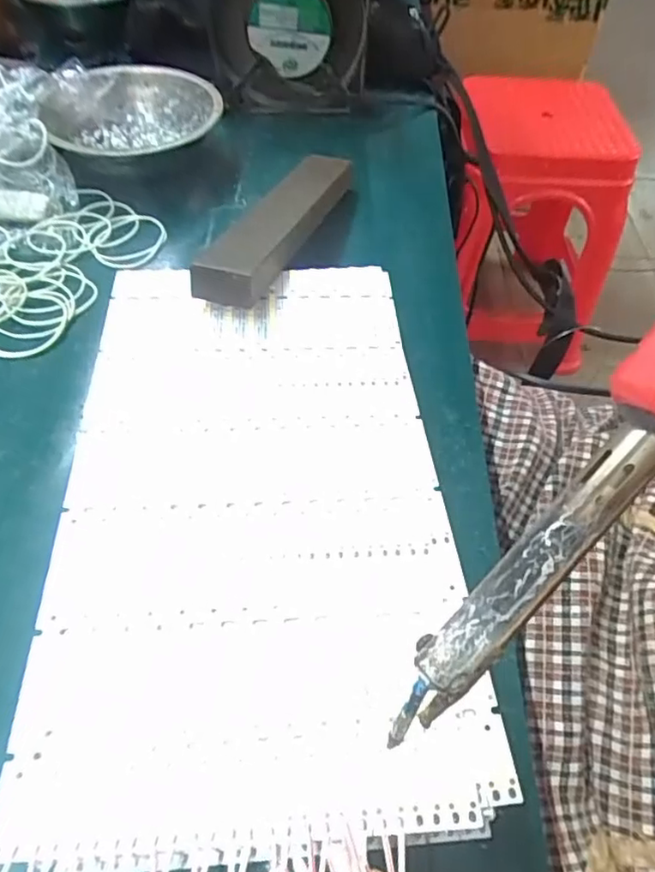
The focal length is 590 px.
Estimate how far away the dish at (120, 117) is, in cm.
42.2
